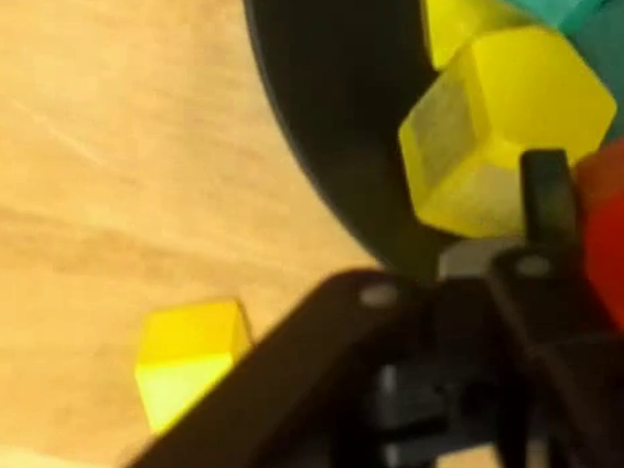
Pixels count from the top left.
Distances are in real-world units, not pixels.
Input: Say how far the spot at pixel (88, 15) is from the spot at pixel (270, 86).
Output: About 9.8 cm, straight-line.
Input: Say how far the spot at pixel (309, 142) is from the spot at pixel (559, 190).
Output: About 9.1 cm, straight-line.
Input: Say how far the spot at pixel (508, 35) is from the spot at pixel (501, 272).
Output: About 11.7 cm, straight-line.
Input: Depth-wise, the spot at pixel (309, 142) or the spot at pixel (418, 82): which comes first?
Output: The spot at pixel (309, 142) is the nearer one.
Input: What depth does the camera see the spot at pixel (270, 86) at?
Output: Approximately 21.9 cm.
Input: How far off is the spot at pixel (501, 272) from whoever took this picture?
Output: I'd estimate 12.4 cm.
